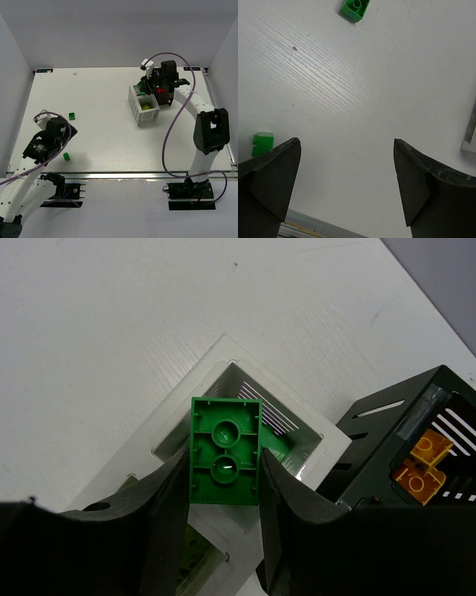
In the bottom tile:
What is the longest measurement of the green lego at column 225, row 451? Around 5.0 centimetres.
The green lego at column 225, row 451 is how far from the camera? Around 13.9 centimetres.
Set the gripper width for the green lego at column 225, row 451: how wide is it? Around 3.3 centimetres.
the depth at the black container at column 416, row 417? Around 18.9 centimetres.
